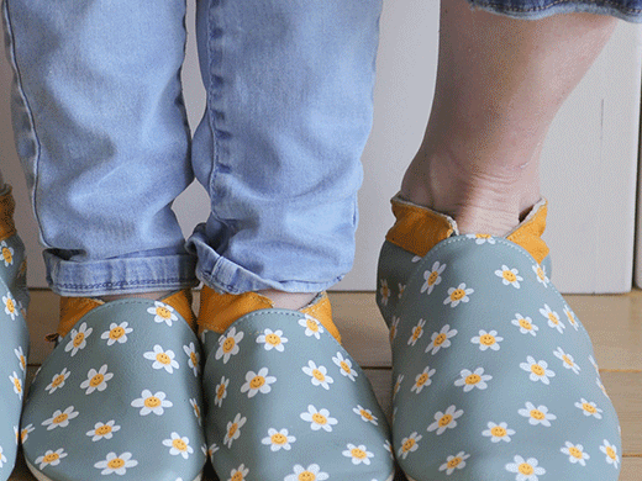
**Question:** what depth is the mustard yellow heel tab seen at (443, 226) at
Report lengths in inches.
**Answer:** 32.9 in

